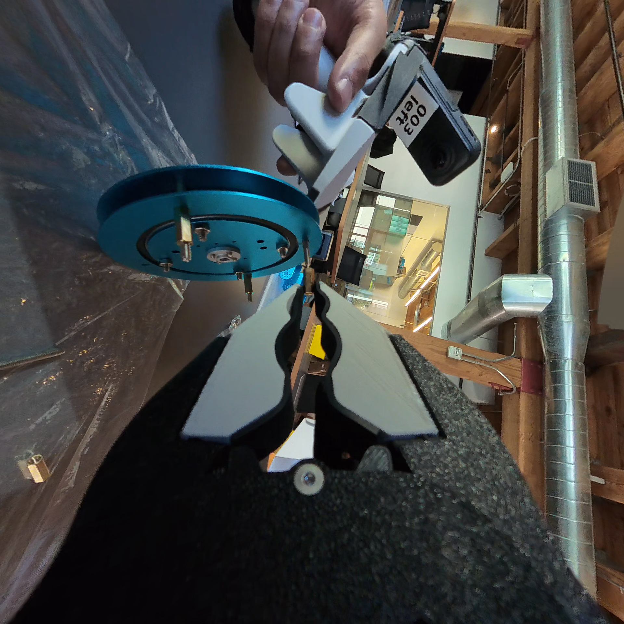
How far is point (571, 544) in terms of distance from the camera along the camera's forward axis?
1849mm

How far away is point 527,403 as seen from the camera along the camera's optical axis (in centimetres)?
253.9

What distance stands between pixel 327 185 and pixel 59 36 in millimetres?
128

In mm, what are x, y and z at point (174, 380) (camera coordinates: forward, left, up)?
(78, 41, -20)

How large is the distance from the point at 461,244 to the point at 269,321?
5.588 m

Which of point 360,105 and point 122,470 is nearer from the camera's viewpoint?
point 122,470

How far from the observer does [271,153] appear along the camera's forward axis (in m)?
0.336

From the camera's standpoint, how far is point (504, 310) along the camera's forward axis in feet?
8.896

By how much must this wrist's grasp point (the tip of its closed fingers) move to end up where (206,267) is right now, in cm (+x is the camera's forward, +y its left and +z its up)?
(1.5, 6.6, 1.3)

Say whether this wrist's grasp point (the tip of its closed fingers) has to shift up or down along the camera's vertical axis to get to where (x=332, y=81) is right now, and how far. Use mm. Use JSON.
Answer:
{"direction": "up", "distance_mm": 121}

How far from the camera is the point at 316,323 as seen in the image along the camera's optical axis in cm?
157.4

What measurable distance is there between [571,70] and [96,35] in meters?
5.774

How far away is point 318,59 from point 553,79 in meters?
5.550

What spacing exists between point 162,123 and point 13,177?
93mm

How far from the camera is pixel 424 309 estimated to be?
486.3cm

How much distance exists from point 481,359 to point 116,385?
320.2cm

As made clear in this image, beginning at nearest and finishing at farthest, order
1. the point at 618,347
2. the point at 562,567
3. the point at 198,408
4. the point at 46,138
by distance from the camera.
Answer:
the point at 562,567
the point at 198,408
the point at 46,138
the point at 618,347

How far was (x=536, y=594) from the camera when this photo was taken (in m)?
0.038

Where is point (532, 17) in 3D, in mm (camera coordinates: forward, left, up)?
(4479, -3773, 5035)

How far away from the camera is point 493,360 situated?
2706mm

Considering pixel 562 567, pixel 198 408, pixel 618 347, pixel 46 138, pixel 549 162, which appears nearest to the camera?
pixel 562 567

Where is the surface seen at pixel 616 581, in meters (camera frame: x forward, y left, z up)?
(1.755, -2.042, -1.809)

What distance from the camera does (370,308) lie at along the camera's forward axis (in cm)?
497.8

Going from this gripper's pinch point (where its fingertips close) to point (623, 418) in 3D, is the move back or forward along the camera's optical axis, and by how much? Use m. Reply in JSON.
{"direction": "forward", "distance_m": 2.081}

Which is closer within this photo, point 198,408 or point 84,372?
point 198,408

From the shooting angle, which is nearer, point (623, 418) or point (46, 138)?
point (46, 138)

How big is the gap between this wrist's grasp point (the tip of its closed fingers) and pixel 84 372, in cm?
14.6
